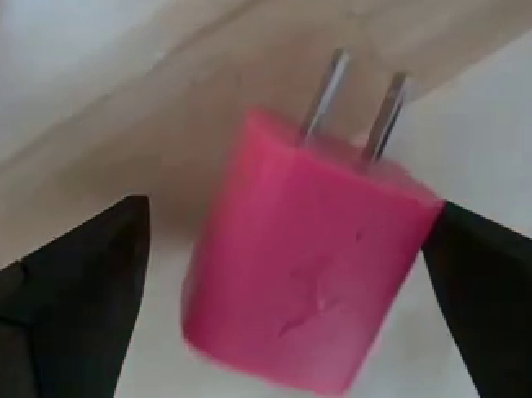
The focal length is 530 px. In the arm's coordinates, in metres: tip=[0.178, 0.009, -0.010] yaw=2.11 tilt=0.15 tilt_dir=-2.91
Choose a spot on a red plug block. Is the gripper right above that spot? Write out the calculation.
Red plug block: at (305, 248)
Spot straight below the gripper: (291, 219)
Offset right in the image: about -0.001 m
Offset up in the image: about 0.004 m
Image right, in the arm's axes = (cos(yaw), sin(yaw)) = (cos(2.11), sin(2.11)) = (-0.513, 0.858)
Image up, in the arm's axes = (-sin(yaw), cos(yaw)) = (-0.858, -0.513)
Move = offset right * image right + offset up * image up = -0.001 * (-0.513, 0.858) + 0.004 * (-0.858, -0.513) = (-0.003, -0.003) m
New position = tip + move = (0.178, 0.009) + (-0.003, -0.003) = (0.175, 0.006) m
Distance to move = sqrt((-0.003)^2 + (-0.003)^2) = 0.004 m
Lined up (within 0.02 m)? 0.004 < 0.02, so yes
